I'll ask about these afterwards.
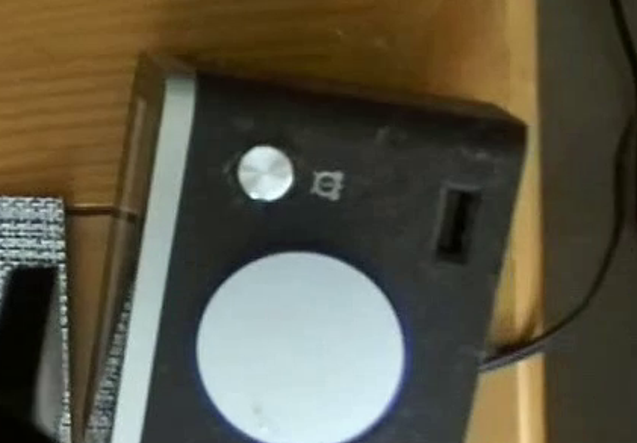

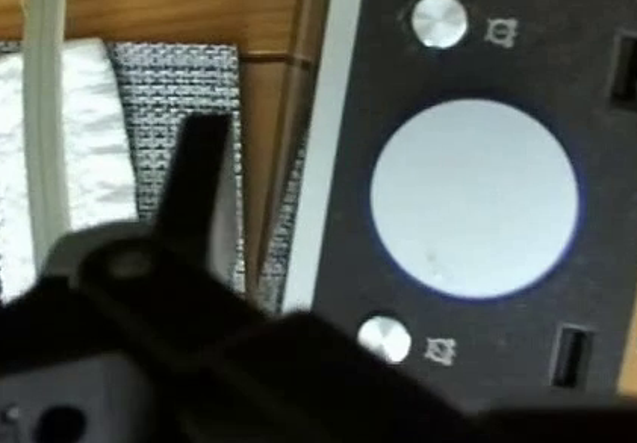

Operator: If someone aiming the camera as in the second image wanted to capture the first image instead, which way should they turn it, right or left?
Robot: right
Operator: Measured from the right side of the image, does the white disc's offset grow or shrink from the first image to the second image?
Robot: shrink
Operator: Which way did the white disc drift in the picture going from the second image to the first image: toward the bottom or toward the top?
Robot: toward the bottom
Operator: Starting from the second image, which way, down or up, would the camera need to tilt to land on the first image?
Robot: up
